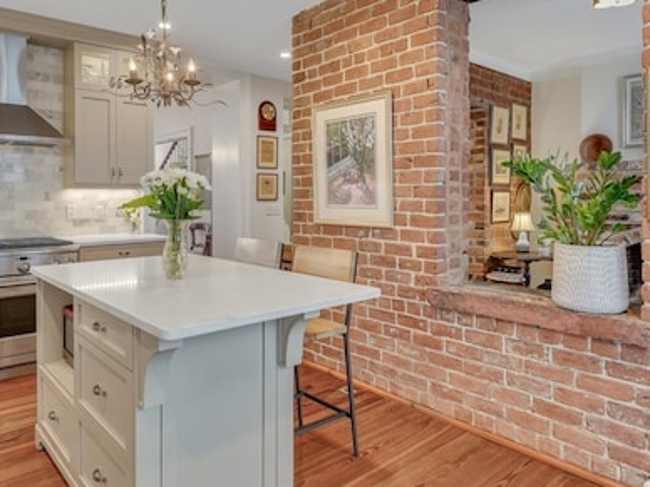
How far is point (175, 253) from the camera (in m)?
2.117
